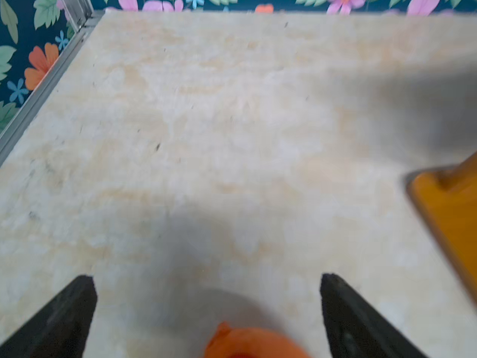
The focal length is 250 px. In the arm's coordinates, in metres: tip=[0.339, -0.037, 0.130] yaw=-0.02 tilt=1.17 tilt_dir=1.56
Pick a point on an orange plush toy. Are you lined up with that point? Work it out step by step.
Orange plush toy: pixel (252, 347)
Going straight down, the gripper lands at: (214, 327)
Gap right in the image ≈ 0.022 m
Gap up in the image ≈ -0.013 m
Image right, in the arm's axes = (cos(yaw), sin(yaw)) = (cos(-0.02), sin(-0.02)) = (1.000, -0.020)
Image up, in the arm's axes = (-sin(yaw), cos(yaw)) = (0.020, 1.000)
Move = gap right × image right + gap up × image up = 0.022 × (1.000, -0.020) + (-0.013) × (0.020, 1.000) = (0.022, -0.013) m
Target = tip + move = (0.339, -0.037) + (0.022, -0.013) = (0.361, -0.050) m
Length of the move = √(0.022² + (-0.013)²) = 0.026 m
Lined up (within 0.02 m)? 0.026 ≥ 0.02, so no
